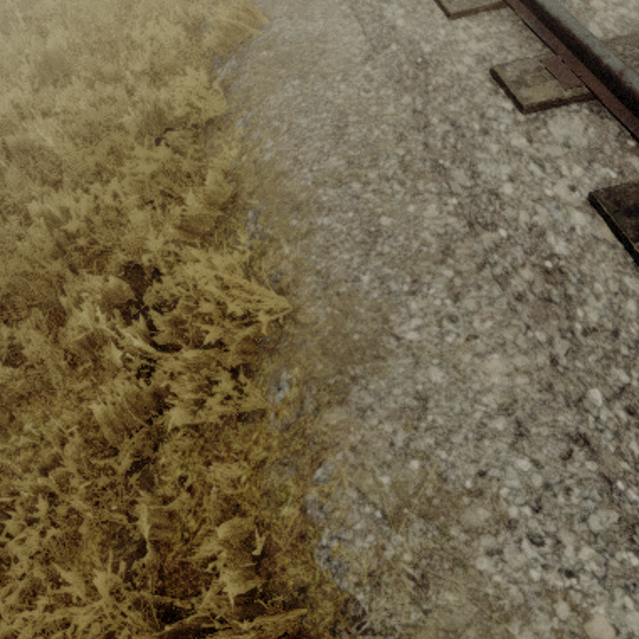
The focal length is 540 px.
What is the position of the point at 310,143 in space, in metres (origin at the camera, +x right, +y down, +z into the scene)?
(-0.08, -1.23, 3.64)

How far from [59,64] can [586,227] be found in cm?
539

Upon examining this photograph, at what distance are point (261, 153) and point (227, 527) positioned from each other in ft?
8.18

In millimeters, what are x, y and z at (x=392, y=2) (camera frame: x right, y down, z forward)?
(599, -2642, 4289)

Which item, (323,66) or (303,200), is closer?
(303,200)

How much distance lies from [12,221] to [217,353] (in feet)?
7.93

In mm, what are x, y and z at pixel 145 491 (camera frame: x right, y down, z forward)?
(-960, 919, 2958)

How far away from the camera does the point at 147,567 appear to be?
8.65 ft

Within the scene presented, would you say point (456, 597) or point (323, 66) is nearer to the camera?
point (456, 597)

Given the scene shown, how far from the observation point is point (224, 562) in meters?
2.59

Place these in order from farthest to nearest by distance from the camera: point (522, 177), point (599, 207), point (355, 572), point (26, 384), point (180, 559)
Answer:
point (26, 384) → point (522, 177) → point (599, 207) → point (180, 559) → point (355, 572)

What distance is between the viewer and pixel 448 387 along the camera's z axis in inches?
105

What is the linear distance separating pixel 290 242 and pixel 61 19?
4.81 m

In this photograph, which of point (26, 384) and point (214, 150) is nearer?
point (26, 384)

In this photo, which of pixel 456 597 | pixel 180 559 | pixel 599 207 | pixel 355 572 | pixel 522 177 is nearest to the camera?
pixel 456 597

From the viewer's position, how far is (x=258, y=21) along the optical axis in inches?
181

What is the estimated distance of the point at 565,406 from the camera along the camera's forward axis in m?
2.58

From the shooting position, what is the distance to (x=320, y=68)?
410 centimetres

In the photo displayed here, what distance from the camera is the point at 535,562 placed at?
7.49 feet

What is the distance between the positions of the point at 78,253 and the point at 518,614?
3.26 m

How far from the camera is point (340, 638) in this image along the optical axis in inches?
92.3

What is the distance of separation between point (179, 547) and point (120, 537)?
340 millimetres

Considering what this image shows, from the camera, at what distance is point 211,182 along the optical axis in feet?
12.3
